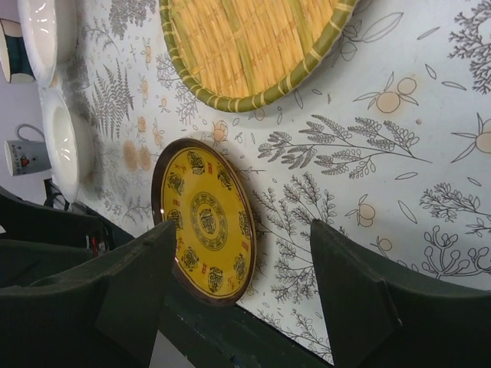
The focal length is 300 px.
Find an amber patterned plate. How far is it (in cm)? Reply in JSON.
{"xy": [198, 193], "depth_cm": 28.0}
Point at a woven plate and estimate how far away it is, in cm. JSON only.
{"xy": [241, 53], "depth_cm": 20.1}
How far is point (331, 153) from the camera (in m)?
0.180
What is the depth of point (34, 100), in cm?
70.0
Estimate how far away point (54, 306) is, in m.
0.056
